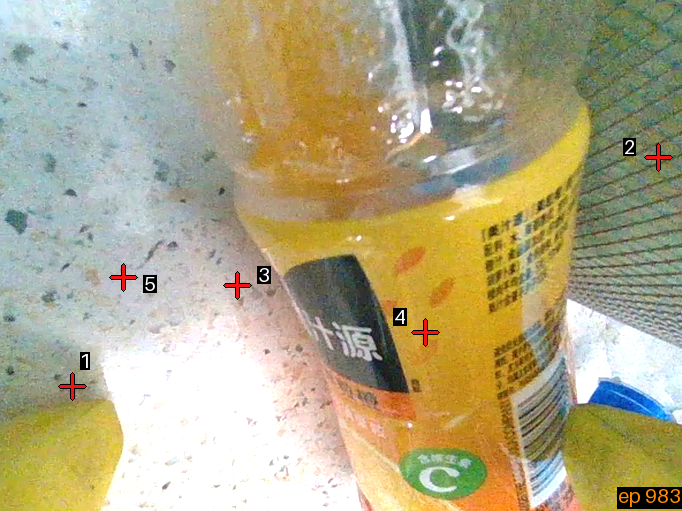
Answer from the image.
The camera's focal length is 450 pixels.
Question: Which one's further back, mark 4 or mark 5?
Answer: Mark 5.

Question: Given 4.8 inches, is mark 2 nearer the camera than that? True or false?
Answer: True.

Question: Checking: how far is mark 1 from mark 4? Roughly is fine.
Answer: Approximately 3 inches.

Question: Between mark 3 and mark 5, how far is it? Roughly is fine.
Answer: Approximately 1 inch.

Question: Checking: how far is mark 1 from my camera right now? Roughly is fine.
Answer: Approximately 4 inches.

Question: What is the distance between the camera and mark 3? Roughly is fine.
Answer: Approximately 4 inches.

